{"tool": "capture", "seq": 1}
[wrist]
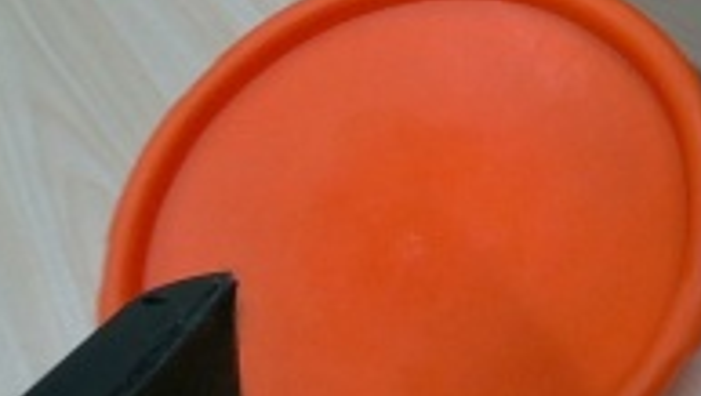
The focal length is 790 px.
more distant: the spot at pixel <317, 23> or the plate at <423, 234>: the spot at pixel <317, 23>
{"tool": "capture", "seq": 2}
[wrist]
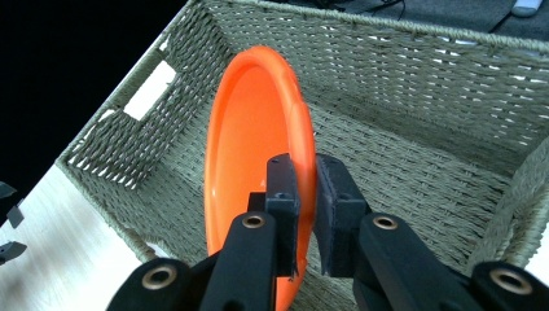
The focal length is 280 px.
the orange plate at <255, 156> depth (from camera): 0.203m
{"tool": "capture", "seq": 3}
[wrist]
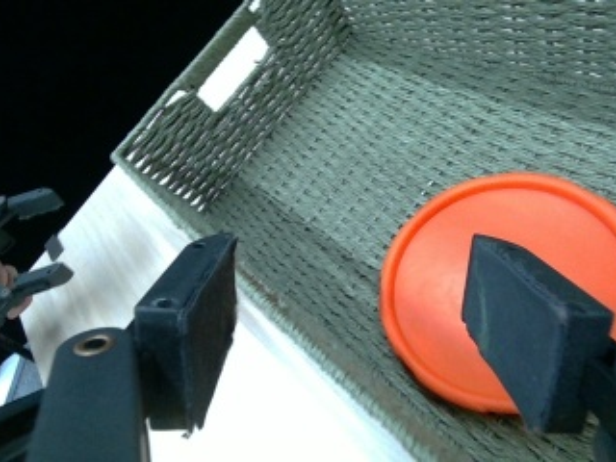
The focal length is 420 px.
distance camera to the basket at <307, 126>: 0.416m
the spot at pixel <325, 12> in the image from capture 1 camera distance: 0.224m
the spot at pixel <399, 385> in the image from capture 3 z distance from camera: 0.268m
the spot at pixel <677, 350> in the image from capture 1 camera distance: 0.141m
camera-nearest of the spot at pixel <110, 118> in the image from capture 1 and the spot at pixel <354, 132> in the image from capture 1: the spot at pixel <354, 132> in the image from capture 1
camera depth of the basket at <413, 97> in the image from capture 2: 0.274m
